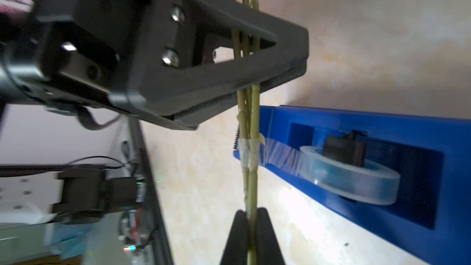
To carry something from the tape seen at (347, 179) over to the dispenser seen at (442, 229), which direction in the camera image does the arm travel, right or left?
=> right
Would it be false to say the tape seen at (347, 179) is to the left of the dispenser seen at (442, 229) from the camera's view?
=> no
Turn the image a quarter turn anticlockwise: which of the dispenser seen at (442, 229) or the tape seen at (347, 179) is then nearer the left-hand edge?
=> the tape
